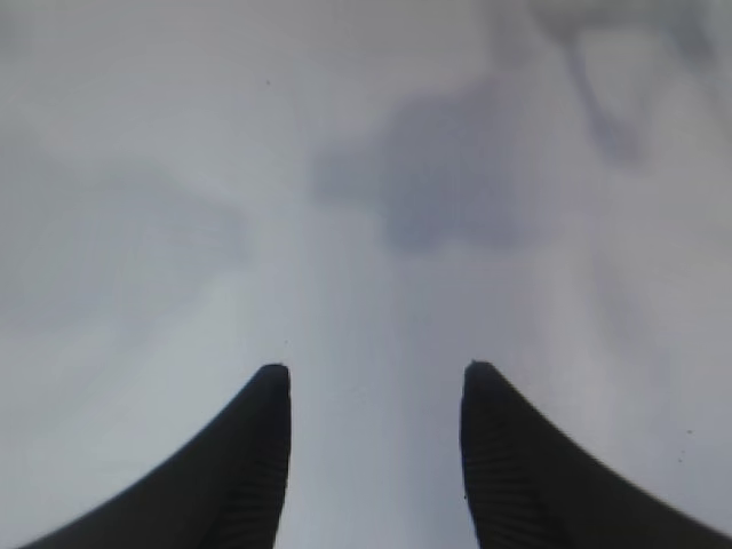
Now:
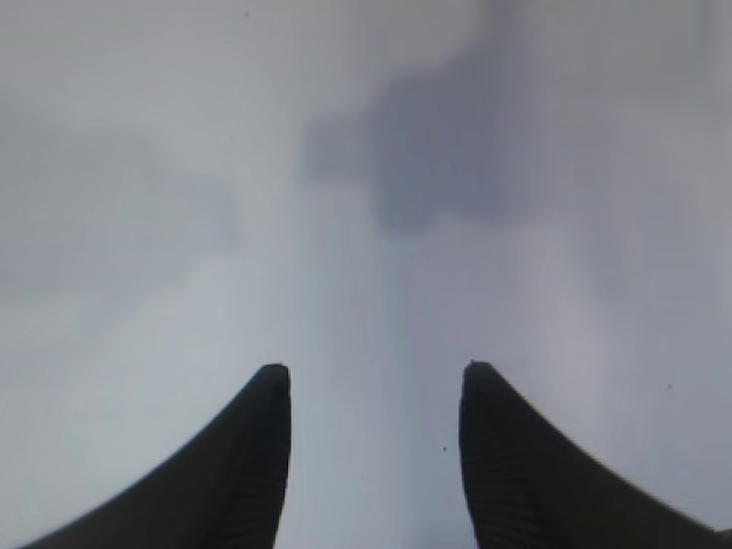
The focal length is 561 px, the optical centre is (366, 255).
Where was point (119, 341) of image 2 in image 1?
[148, 389]
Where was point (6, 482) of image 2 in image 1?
[37, 529]
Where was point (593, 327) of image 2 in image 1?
[614, 371]
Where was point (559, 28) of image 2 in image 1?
[570, 81]
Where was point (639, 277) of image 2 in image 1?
[659, 320]
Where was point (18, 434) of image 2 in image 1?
[50, 481]
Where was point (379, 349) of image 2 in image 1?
[401, 395]
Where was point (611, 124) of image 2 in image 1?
[624, 171]
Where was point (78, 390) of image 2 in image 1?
[108, 438]
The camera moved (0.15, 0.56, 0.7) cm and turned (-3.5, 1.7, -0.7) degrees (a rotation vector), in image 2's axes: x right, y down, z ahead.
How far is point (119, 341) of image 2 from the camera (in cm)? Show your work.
In image 1: (148, 389)
Lens distortion: small
Without the rotation = (148, 389) rotated by (3.5, -1.7, 0.7) degrees = (130, 352)
Shift in x = 130 - 119 = 11 px
Pixels from centre = 130 - 366 = -236 px
Depth = (focal length × move right - pixels from centre × move ahead) / shift = (561 × 0.15 - (-236) × 0.7) / 11 = (84.15 - (-165.2)) / 11 = 249.35 / 11 = 22.7 cm
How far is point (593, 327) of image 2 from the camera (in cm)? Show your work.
In image 1: (614, 371)
Lens distortion: small
Without the rotation = (614, 371) rotated by (3.5, -1.7, 0.7) degrees = (591, 337)
Shift in y = 337 - 327 = 10 px
Pixels from centre = 337 - 255 = 82 px
Depth = (focal length × move down - pixels from centre × move ahead) / shift = (561 × 0.56 - 82 × 0.7) / 10 = (314.16 - 57.4) / 10 = 256.76 / 10 = 25.7 cm
